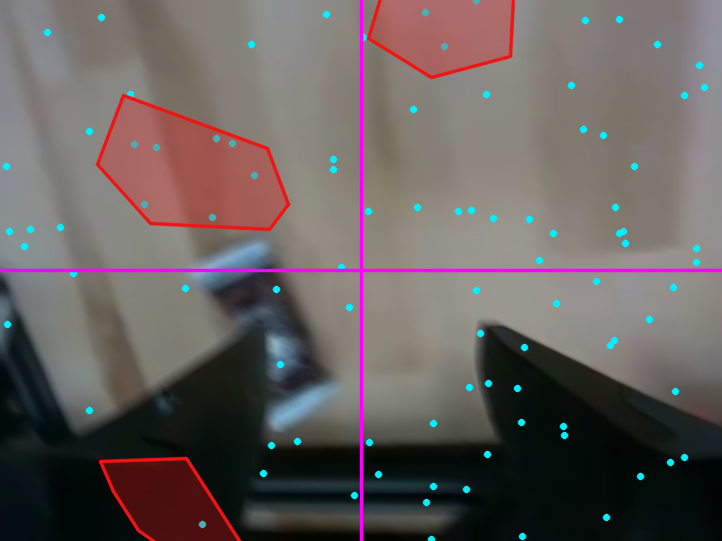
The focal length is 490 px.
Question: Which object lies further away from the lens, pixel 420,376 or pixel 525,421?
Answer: pixel 420,376

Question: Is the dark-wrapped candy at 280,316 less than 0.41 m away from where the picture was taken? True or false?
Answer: true

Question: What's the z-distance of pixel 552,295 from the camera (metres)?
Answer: 0.183 m

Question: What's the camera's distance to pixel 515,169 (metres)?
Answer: 0.168 m

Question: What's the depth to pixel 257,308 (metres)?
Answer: 0.188 m

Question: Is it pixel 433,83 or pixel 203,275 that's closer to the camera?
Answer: pixel 433,83

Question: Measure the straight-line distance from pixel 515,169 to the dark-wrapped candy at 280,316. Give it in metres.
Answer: 0.102 m

